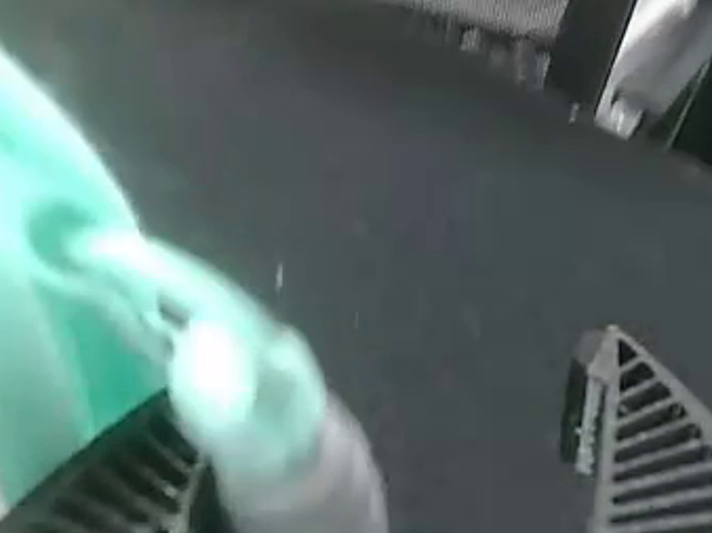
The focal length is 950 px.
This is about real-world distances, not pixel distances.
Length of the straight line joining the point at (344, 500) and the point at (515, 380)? ~21.4 cm
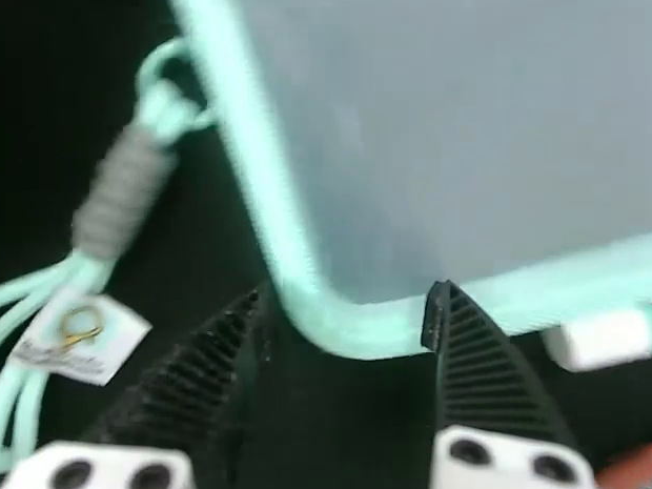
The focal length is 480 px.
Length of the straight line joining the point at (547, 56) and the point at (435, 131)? ~3.5 cm
